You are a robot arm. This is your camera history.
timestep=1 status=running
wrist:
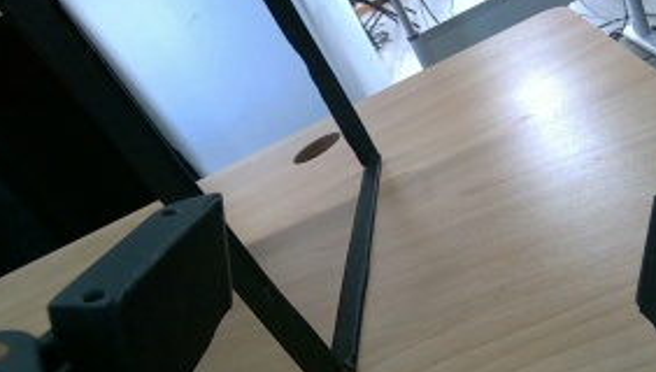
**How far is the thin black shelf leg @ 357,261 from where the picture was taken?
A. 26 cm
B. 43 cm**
A

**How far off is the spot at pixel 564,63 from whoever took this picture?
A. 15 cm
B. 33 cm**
B

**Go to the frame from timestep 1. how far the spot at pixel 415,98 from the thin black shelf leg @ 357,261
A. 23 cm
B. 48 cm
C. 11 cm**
A

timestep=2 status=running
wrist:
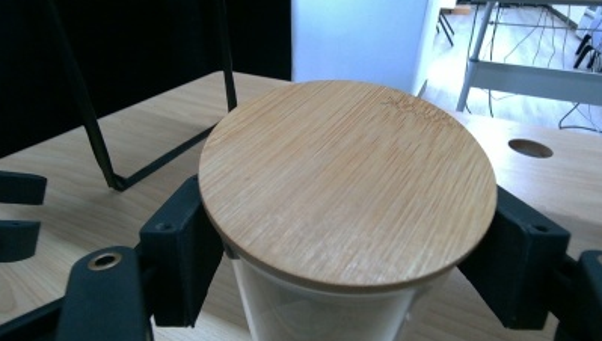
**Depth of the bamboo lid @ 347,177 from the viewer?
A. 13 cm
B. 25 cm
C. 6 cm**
C

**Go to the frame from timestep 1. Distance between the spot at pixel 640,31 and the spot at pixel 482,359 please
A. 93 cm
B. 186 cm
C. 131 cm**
B

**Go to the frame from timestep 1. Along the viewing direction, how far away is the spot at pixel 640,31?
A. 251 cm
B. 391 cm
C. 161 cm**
C

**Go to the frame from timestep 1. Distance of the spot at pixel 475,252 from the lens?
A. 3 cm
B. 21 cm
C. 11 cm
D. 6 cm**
B

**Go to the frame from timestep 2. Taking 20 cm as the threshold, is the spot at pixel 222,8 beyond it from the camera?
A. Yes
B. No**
A

